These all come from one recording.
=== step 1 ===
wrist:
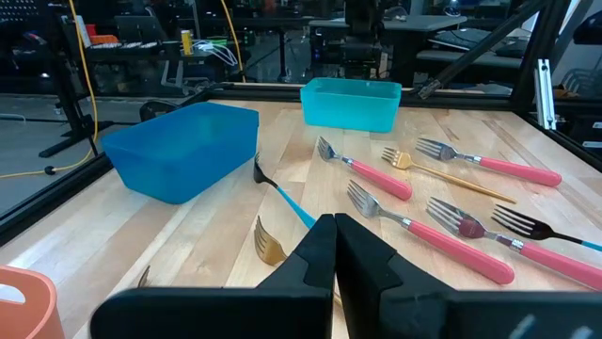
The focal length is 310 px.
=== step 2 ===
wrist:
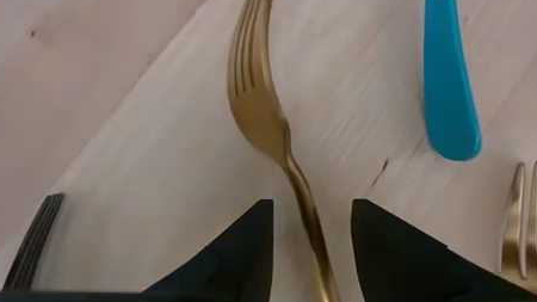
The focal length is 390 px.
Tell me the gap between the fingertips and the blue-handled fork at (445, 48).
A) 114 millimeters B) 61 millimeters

B) 61 millimeters

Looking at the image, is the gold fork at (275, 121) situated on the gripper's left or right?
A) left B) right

A) left

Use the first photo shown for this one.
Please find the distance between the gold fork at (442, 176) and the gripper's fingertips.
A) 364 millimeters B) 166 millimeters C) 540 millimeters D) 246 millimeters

A) 364 millimeters

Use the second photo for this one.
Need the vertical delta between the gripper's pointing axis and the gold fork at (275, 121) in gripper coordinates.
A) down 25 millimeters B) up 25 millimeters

B) up 25 millimeters

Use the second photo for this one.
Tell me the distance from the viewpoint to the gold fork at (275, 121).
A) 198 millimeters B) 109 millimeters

B) 109 millimeters

